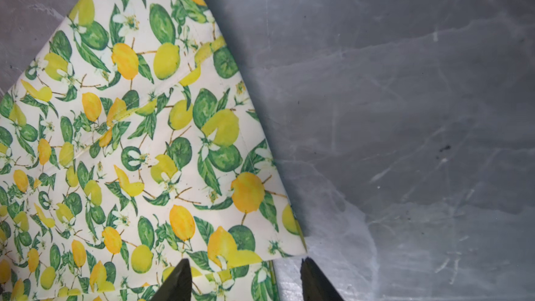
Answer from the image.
What's the remaining forward stroke to the cloth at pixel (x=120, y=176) in cm? Answer in JSON.
Answer:
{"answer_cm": 8.3}
State the lateral offset of the cloth with respect to the gripper tips. [cm] Answer in JSON. Use signs: + is right.
Answer:
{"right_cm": -10.8}
